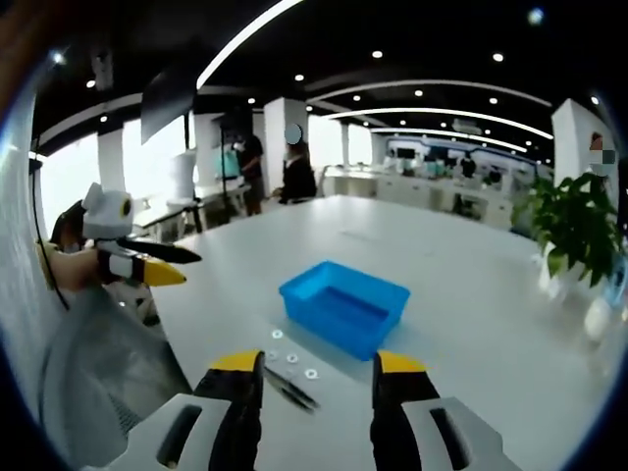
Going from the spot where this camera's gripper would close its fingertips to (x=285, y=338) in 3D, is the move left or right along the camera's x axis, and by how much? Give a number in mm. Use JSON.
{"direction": "left", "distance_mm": 50}

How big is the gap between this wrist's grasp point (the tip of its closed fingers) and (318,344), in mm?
163

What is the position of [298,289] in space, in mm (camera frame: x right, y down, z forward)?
(-29, 63, 340)

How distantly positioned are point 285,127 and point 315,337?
382.0 centimetres

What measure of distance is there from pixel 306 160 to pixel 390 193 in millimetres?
1253

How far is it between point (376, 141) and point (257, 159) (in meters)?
4.10

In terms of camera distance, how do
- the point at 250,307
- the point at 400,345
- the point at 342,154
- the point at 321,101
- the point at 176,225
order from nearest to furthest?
the point at 400,345
the point at 250,307
the point at 176,225
the point at 321,101
the point at 342,154

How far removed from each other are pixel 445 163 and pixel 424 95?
175.2 centimetres

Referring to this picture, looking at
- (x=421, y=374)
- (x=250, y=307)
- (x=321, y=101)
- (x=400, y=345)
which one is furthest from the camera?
(x=321, y=101)

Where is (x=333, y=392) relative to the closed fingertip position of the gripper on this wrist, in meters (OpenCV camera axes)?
(0.016, 0.102, 0.077)

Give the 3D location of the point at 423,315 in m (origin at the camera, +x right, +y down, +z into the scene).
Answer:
(0.183, 0.109, 0.309)

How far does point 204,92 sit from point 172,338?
3912mm

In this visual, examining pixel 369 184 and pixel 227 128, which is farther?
pixel 369 184

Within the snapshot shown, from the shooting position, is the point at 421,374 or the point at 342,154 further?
the point at 342,154

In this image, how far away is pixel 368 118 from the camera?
4.70m

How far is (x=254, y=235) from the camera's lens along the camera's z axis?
69.2cm

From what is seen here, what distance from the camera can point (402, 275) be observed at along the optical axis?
43.0 cm

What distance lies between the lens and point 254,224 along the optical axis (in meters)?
0.81

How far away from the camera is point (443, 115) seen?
3563mm

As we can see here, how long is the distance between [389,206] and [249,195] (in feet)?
6.29

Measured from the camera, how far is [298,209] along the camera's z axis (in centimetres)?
100.2

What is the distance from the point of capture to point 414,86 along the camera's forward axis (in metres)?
2.61

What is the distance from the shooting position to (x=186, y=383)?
0.20 meters

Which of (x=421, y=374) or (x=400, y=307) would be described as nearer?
(x=421, y=374)

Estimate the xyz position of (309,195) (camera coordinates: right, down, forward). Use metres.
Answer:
(-0.066, -0.578, 2.094)

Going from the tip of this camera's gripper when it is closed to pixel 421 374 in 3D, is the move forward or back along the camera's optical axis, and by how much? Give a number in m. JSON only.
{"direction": "back", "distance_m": 0.054}

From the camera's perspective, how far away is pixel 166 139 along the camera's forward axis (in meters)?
2.66
